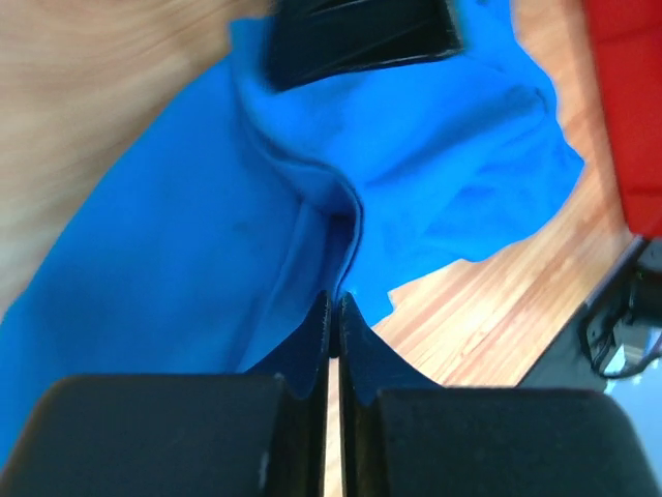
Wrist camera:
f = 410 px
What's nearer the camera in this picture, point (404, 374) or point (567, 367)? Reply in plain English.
Point (404, 374), it seems.
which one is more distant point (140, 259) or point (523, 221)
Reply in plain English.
That's point (523, 221).
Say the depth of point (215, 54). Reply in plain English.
Maybe 7.0 in.
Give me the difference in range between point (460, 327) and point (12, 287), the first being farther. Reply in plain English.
About 5.7 in further away.
